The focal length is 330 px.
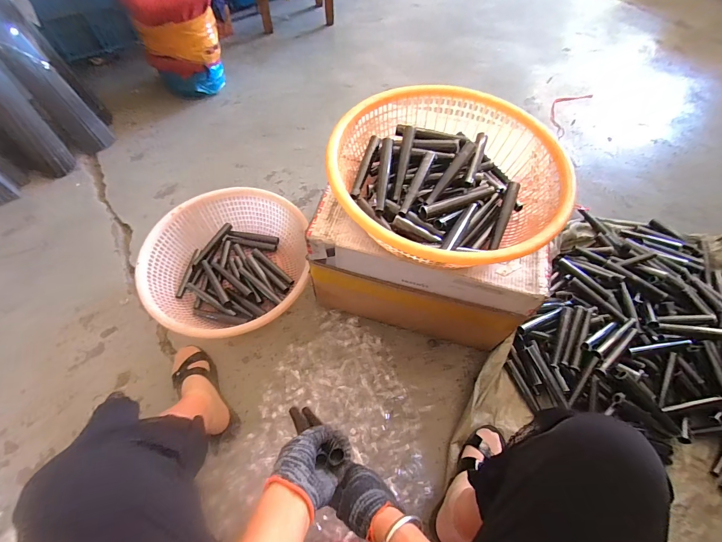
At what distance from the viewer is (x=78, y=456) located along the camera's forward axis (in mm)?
325

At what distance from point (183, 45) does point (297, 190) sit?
57.5 centimetres

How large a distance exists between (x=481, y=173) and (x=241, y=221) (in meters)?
0.656

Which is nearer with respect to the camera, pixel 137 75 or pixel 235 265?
pixel 235 265

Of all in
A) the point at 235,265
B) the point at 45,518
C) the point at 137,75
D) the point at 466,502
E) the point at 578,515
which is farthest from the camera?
the point at 137,75

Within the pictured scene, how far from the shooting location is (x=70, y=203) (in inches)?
39.30

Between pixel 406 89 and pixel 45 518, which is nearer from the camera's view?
pixel 45 518

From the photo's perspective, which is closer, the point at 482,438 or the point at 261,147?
the point at 482,438

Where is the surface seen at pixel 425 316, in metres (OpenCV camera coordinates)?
(0.159, 0.113, 0.820)

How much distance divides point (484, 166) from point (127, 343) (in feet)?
2.940

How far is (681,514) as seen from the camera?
659 millimetres

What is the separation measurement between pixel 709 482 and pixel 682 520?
0.107m

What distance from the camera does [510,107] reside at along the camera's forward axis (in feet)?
2.056

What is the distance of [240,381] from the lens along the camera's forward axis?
777 millimetres

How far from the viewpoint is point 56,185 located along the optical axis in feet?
3.376

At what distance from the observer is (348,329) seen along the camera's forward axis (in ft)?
2.644

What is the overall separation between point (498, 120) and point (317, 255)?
17.51 inches

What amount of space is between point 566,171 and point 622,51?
1416mm

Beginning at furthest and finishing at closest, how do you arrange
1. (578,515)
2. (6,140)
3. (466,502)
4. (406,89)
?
(6,140)
(406,89)
(466,502)
(578,515)

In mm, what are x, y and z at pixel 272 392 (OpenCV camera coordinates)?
(-197, 270, 738)

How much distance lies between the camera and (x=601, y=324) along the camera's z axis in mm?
801

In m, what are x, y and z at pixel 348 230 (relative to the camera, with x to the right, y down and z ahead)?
(-0.024, -0.076, 0.631)

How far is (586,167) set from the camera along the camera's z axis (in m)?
1.114
